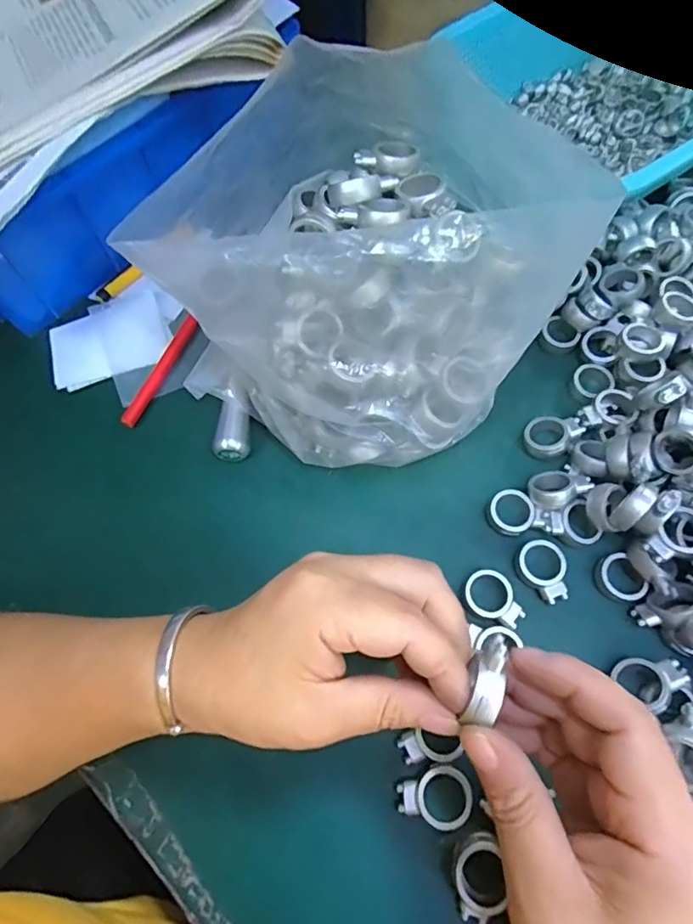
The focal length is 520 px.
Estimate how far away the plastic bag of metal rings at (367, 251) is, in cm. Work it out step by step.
Edge pixels: (458, 56), (193, 395)
Actual size ≈ 22.7 cm
Apparent size = √((458 - 193)² + (395 - 56)²) = 430 px
Depth = focal length × actual size / apparent size = 520 × 22.7 / 430 = 27.5 cm
